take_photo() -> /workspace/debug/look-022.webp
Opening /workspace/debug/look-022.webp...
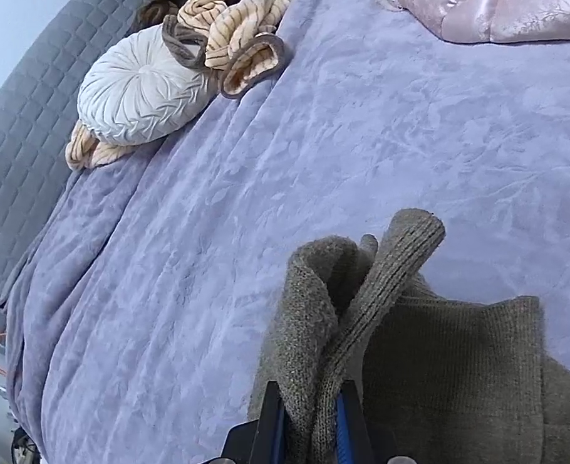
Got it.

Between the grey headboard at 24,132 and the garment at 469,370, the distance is 1400 mm.
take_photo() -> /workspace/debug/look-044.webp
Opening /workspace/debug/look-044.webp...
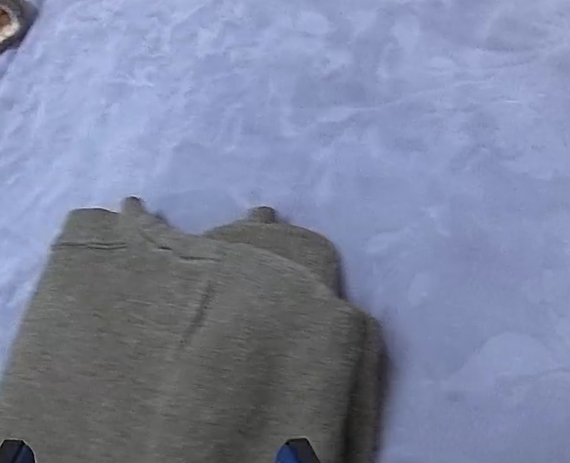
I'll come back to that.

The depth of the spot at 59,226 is 351 mm.
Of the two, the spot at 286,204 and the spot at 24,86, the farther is the spot at 24,86.
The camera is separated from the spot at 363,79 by 258 mm.
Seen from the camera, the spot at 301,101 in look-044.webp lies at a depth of 275 mm.
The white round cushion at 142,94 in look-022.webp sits 725 mm from the camera.
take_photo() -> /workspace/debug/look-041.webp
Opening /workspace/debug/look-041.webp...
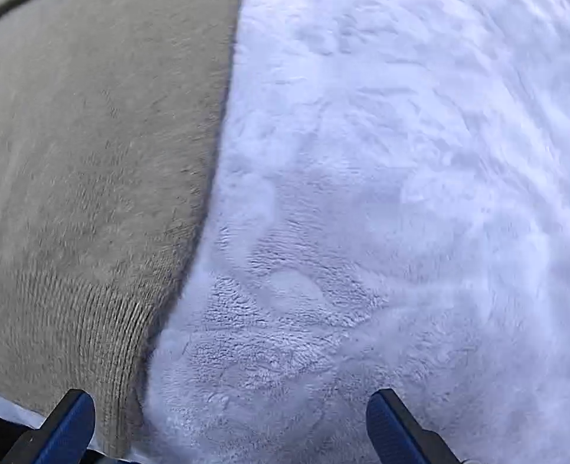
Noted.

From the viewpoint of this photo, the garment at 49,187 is 153 mm away.
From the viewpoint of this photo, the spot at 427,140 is 145 mm away.
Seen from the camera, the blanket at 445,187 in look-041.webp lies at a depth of 138 mm.
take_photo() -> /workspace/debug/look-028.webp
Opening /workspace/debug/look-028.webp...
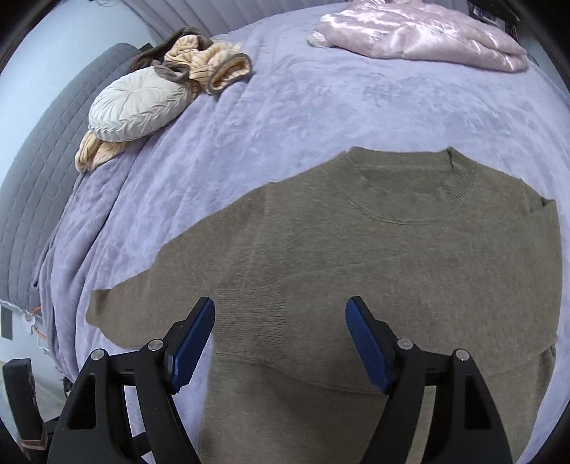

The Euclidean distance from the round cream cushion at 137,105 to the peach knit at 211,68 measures 209 mm.
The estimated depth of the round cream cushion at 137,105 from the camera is 387 mm.
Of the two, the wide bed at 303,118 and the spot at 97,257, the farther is the spot at 97,257.
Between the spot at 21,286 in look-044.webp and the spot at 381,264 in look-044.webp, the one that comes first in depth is the spot at 381,264 in look-044.webp.
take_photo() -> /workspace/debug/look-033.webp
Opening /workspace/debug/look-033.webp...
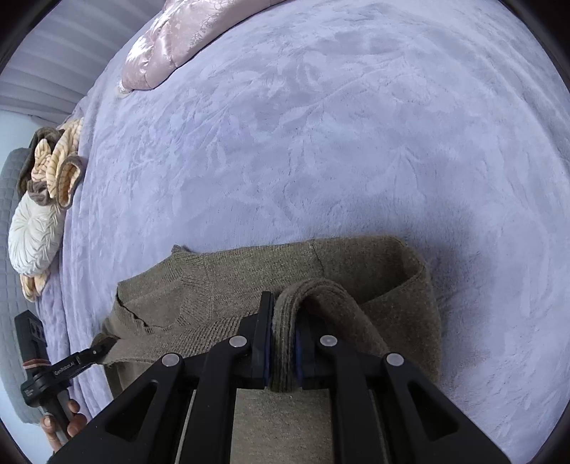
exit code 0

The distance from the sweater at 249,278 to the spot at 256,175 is 72 mm.
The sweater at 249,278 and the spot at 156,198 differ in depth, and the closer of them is the sweater at 249,278.
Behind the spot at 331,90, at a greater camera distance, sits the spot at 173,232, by 52 mm.
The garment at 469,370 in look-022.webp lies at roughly 203 mm from the camera.
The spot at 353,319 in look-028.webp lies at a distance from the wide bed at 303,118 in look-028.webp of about 279 mm.
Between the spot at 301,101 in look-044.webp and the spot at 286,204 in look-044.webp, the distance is 62 mm.
